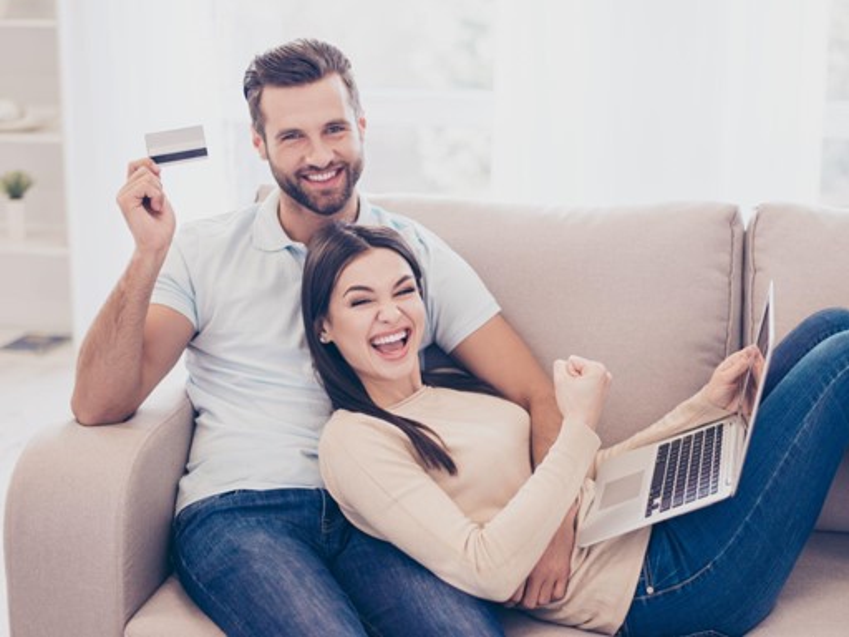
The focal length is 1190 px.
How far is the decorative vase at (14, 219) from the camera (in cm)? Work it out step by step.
Endpoints: (14, 199), (15, 240)
True size ≈ 13.3 cm
Size in pixels = √((15 − 14)² + (240 − 199)²) = 41 px
Depth = focal length × true size / size in pixels = 1190 × 13.3 / 41 = 386.0 cm
